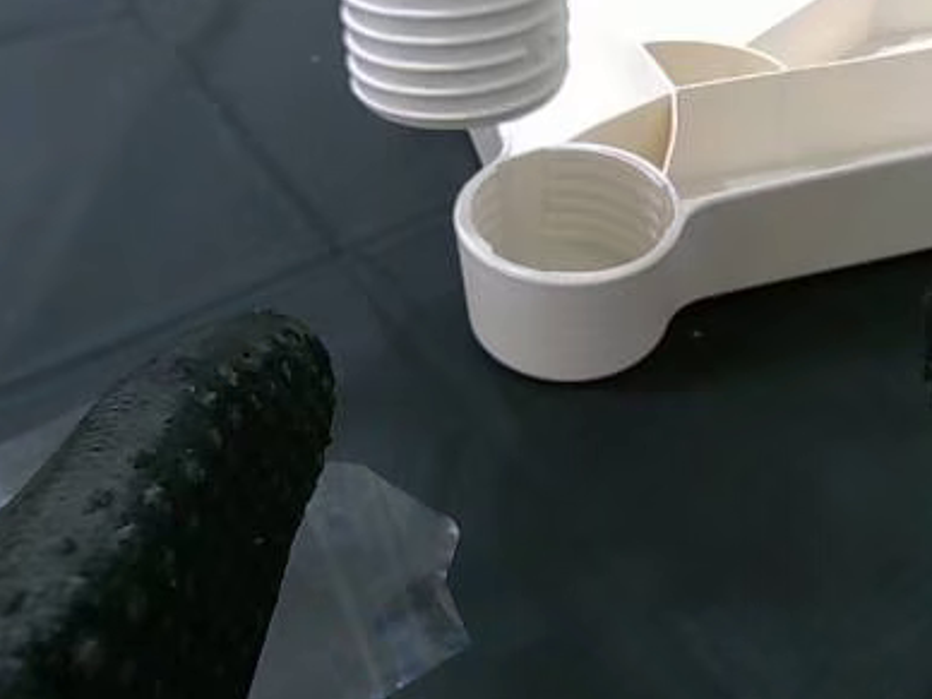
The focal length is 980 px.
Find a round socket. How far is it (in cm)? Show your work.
Position in the image: (568, 214)
Opposite edges: (570, 145), (570, 378)
Span in the image = 378 - 145 = 233 px
True span ≈ 5.9 cm
Distance = focal length × true span / span in the image = 980 × 5.9 / 233 = 24.8 cm
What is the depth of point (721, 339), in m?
0.253
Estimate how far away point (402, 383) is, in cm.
24.6
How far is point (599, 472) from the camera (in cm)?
22.4
